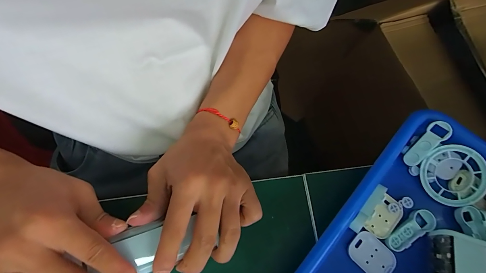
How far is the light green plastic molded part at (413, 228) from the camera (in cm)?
22.3
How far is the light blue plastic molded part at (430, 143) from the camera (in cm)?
23.5
